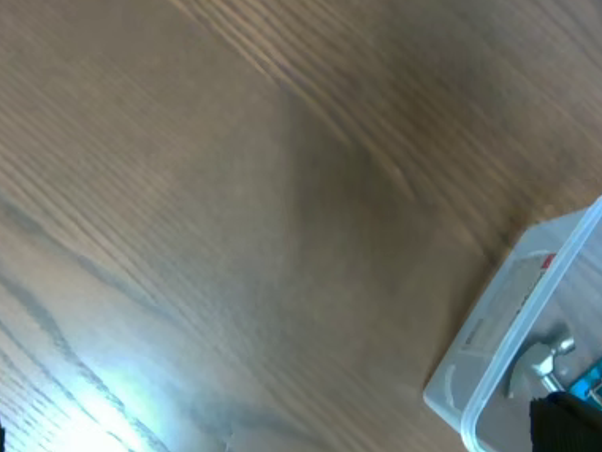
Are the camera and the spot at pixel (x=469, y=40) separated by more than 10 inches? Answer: Yes
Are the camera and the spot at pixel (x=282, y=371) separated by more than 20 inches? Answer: No
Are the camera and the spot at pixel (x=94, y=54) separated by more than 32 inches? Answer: No
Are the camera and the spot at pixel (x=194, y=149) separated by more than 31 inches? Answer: No
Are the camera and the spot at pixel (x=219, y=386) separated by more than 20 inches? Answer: No
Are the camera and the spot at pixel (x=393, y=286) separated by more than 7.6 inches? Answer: Yes
